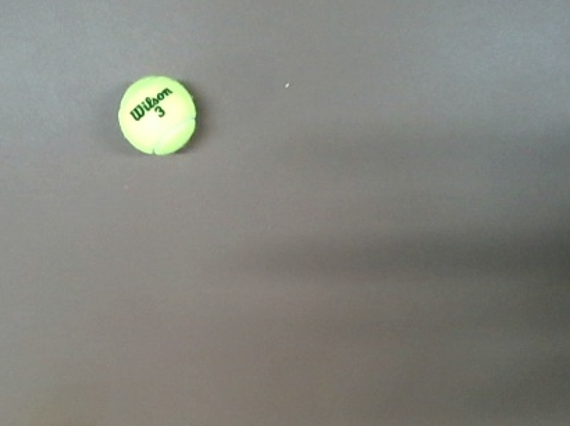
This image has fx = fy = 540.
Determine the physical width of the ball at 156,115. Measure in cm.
Maybe 6.6 cm.
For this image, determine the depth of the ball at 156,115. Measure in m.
About 0.457 m.
